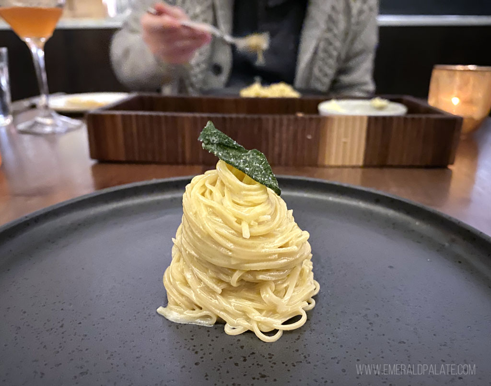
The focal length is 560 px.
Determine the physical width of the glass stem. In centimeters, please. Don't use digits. one centimetre
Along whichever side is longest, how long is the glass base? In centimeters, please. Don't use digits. seven centimetres
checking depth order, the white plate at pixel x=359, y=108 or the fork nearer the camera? the white plate
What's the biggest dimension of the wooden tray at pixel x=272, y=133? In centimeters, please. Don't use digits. thirty-two centimetres
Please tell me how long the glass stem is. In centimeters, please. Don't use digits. eight centimetres
